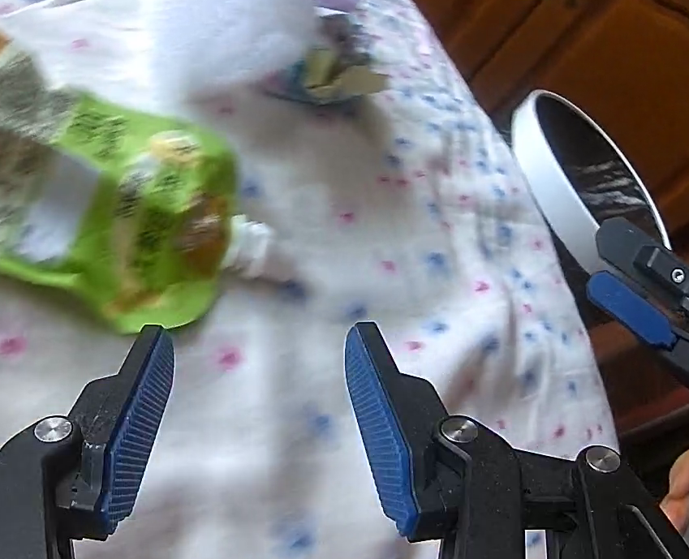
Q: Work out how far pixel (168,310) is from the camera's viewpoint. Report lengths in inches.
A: 5.9
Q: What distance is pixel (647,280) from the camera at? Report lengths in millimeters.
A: 158
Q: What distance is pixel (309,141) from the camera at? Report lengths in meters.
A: 0.229
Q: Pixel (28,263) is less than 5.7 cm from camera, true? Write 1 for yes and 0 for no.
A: 0
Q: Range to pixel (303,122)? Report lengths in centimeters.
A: 23.2
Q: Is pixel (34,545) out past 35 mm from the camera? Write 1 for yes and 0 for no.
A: 1
